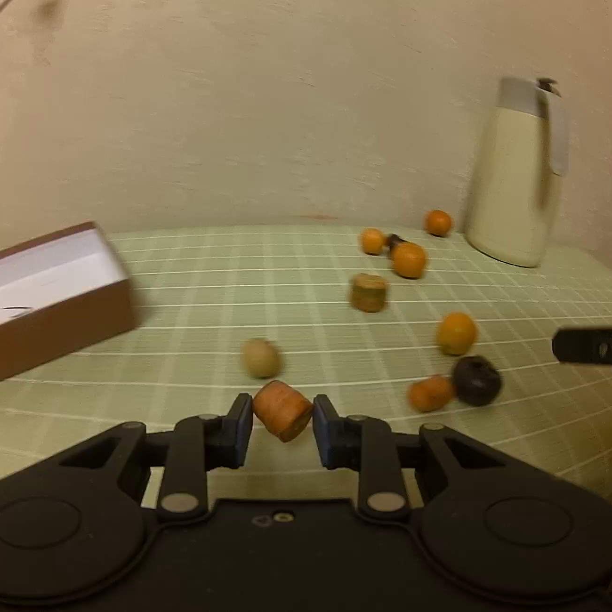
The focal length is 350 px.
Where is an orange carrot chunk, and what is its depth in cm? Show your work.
Position in the image: (282, 410)
Edge pixels: (259, 391), (305, 429)
Size in pixels = √((305 - 259)² + (429 - 391)²) = 60 px
Actual size ≈ 2.7 cm
Depth = focal length × actual size / size in pixels = 350 × 2.7 / 60 = 15.8 cm
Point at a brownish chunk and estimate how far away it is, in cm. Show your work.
Position in the image: (368, 292)
Edge pixels: (349, 290), (387, 296)
Size in pixels = √((387 - 349)² + (296 - 290)²) = 38 px
Actual size ≈ 3.4 cm
Depth = focal length × actual size / size in pixels = 350 × 3.4 / 38 = 31.3 cm
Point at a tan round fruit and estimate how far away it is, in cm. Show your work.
Position in the image: (261, 358)
Edge pixels: (239, 358), (284, 358)
Size in pixels = 284 - 239 = 45 px
Actual size ≈ 2.9 cm
Depth = focal length × actual size / size in pixels = 350 × 2.9 / 45 = 22.6 cm
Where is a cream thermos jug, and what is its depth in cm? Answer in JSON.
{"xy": [519, 174], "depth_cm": 35.2}
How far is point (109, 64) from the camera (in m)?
0.349
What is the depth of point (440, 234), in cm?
48.1
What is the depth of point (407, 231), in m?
0.496
